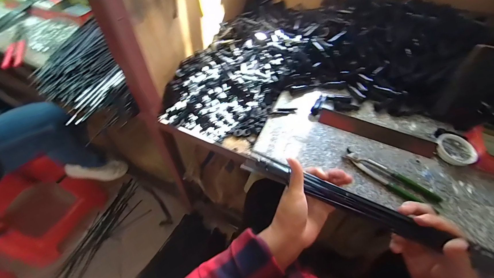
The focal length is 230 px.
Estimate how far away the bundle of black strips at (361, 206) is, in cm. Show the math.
Edges: (246, 158), (445, 242)
Physical span parallel to the image plane ≈ 31.9 cm
Span in the image = √((445 − 246)² + (242 − 158)²) = 216 px
Depth = focal length × physical span ÷ span in the image = 230 × 31.9 ÷ 216 = 34.0 cm
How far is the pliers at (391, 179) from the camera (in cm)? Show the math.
Edges: (346, 151), (438, 203)
Physical span parallel to the image plane ≈ 21.4 cm
Span in the image = √((438 − 346)² + (203 − 151)²) = 106 px
Depth = focal length × physical span ÷ span in the image = 230 × 21.4 ÷ 106 = 46.4 cm
